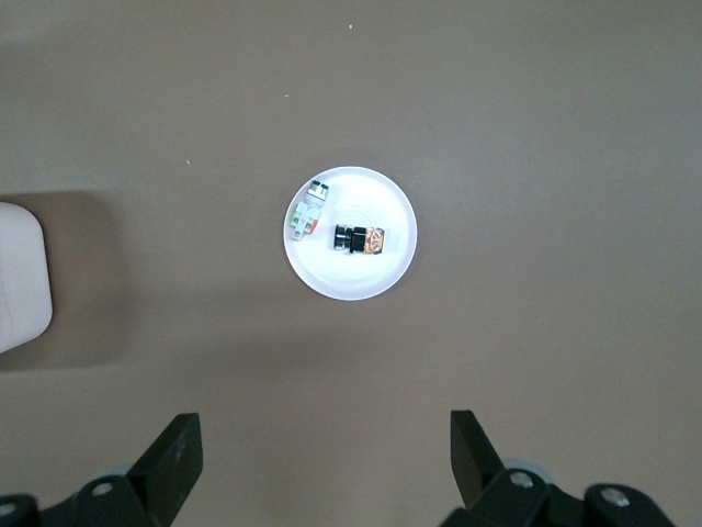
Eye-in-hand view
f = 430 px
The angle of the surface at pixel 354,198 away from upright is 88°.
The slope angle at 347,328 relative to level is 0°.
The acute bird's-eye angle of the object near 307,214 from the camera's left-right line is 62°.
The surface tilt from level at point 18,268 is 78°.
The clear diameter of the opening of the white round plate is 0.17 meters.
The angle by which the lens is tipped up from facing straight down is 4°.
